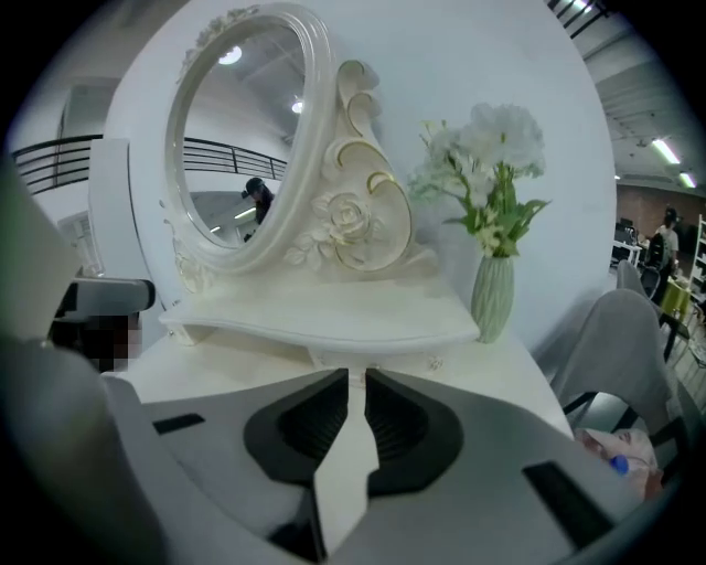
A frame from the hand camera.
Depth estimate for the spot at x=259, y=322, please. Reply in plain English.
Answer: I'd estimate 7.9 inches.
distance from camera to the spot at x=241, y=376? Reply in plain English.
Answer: 9.2 inches or so.
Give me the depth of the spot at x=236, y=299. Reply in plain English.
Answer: I'd estimate 12.2 inches.
